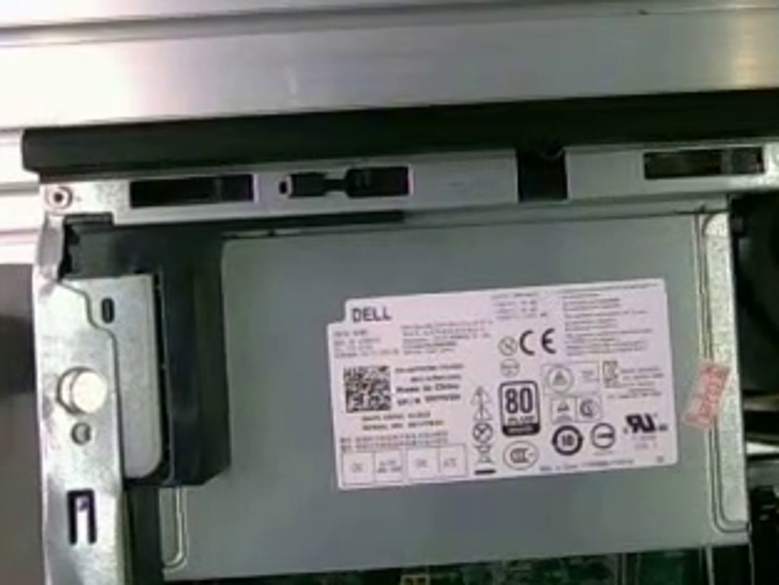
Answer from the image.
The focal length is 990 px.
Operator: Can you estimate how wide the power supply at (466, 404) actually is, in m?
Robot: 0.08 metres.
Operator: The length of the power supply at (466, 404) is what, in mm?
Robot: 114 millimetres.
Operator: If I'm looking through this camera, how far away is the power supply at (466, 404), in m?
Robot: 0.22 metres.
